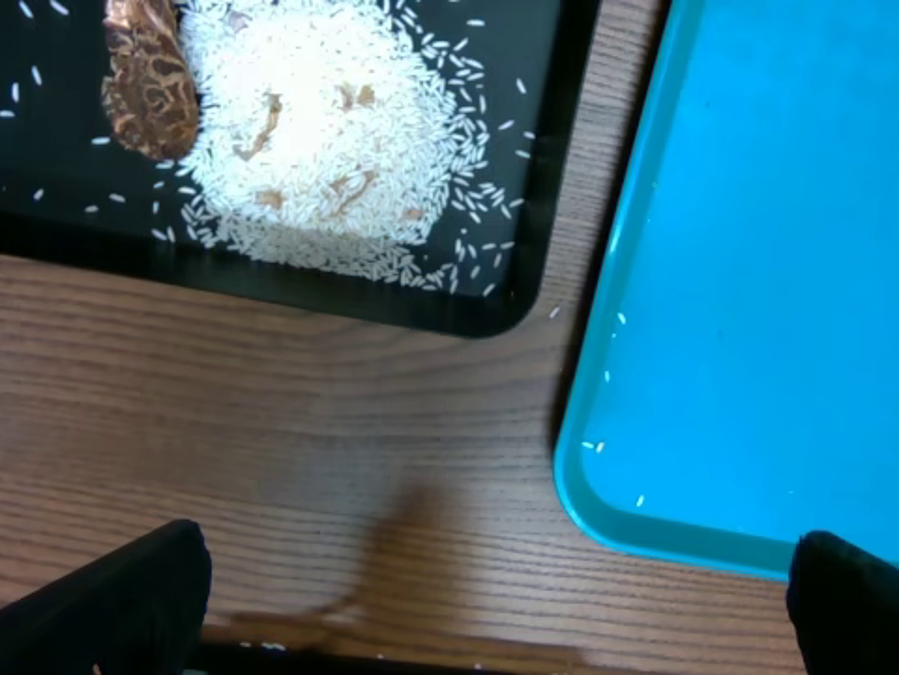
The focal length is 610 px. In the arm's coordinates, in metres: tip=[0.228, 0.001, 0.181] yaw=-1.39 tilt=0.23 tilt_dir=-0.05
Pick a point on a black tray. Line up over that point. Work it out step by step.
Black tray: pixel (27, 152)
Where the gripper would land: (478, 329)
Gap right in the picture ≈ -0.188 m
Gap up in the picture ≈ 0.070 m
Picture right, in the arm's axes = (cos(yaw), sin(yaw)) = (cos(-1.39), sin(-1.39)) = (0.180, -0.984)
Picture up, in the arm's axes = (-sin(yaw), cos(yaw)) = (0.984, 0.180)
Move = gap right × picture right + gap up × picture up = -0.188 × (0.180, -0.984) + 0.070 × (0.984, 0.180) = (0.035, 0.198) m
New position = tip + move = (0.228, 0.001) + (0.035, 0.198) = (0.263, 0.199) m
Length of the move = √(0.035² + 0.198²) = 0.201 m
Lined up already (within 0.02 m)? 0.201 ≥ 0.02, so no
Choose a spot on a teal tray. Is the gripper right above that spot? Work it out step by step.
Teal tray: pixel (840, 374)
Where the gripper would land: (478, 329)
Gap right in the picture ≈ 0.176 m
Gap up in the picture ≈ -0.027 m
Picture right, in the arm's axes = (cos(yaw), sin(yaw)) = (cos(-1.39), sin(-1.39)) = (0.180, -0.984)
Picture up, in the arm's axes = (-sin(yaw), cos(yaw)) = (0.984, 0.180)
Move = gap right × picture right + gap up × picture up = 0.176 × (0.180, -0.984) + (-0.027) × (0.984, 0.180) = (0.005, -0.178) m
New position = tip + move = (0.228, 0.001) + (0.005, -0.178) = (0.233, -0.177) m
Length of the move = √(0.005² + (-0.178)²) = 0.178 m
Lined up (within 0.02 m)? 0.178 ≥ 0.02, so no
